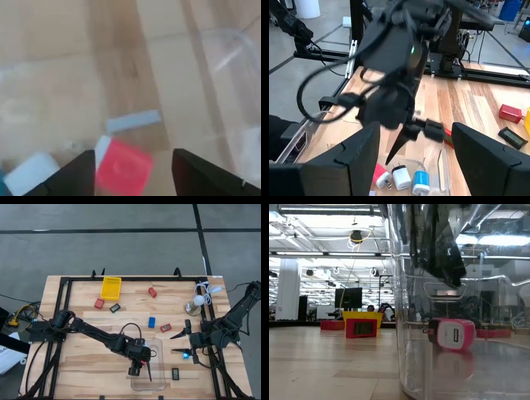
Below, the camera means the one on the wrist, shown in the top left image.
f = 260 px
How far away does the red block at pixel (124,168) sit from the point where this was shot? Report lengths in inches.

around 5.7 inches

Judge whether point (224,76) lies more than 3.6 inches away from the camera.

yep

How far is the red block at pixel (124,168) from point (253,107)? Report lengths in inches.

around 4.6 inches

